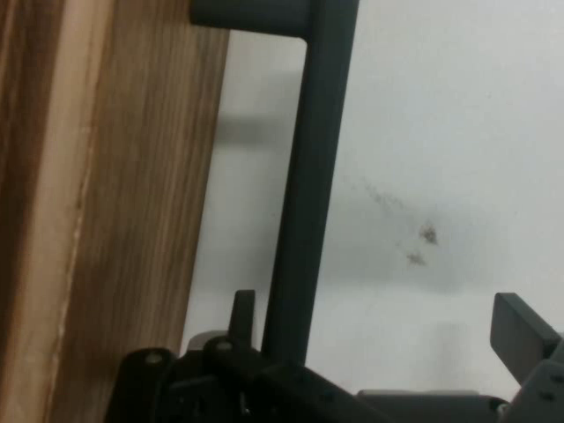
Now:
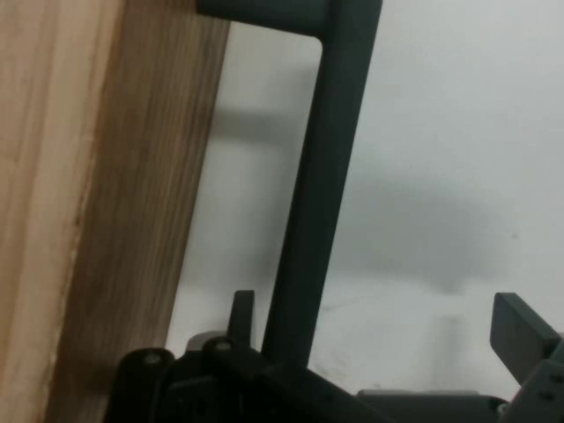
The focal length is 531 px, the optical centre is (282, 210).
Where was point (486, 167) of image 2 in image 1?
out of view
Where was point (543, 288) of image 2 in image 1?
out of view
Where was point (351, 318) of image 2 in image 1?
out of view
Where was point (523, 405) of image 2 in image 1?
on the gripper
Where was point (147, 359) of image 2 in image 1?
on the gripper
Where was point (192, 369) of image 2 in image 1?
on the gripper
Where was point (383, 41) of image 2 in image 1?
out of view
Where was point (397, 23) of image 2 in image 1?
out of view
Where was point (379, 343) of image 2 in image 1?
out of view
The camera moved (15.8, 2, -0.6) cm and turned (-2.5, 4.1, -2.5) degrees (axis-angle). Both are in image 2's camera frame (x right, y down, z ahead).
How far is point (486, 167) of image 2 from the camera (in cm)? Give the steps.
In image 1: out of view, so can't triangulate
Estimated depth: about 23.2 cm
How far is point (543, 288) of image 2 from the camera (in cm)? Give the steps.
In image 1: out of view, so can't triangulate
Estimated depth: about 23.2 cm
